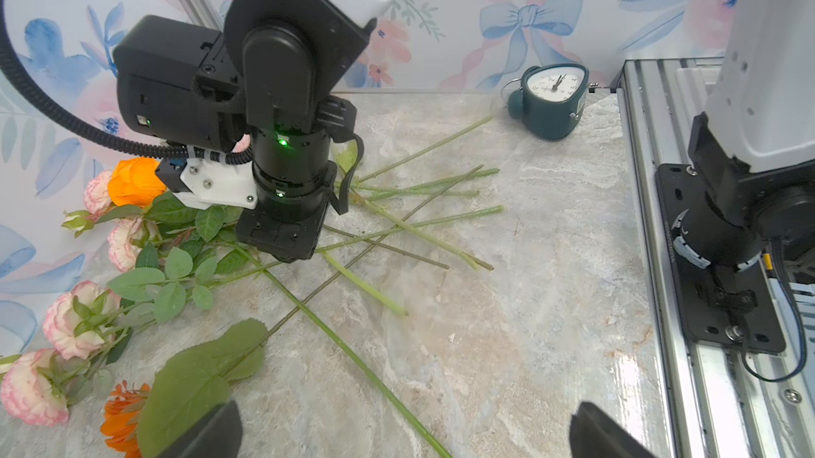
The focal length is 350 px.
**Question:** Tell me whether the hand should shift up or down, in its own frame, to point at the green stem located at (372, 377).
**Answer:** down

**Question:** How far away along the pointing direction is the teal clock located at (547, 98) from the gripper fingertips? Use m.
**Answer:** 0.390

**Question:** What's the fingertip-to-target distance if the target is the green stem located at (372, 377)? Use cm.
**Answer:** 25.4

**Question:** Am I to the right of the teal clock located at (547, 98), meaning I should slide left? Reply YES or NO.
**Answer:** NO

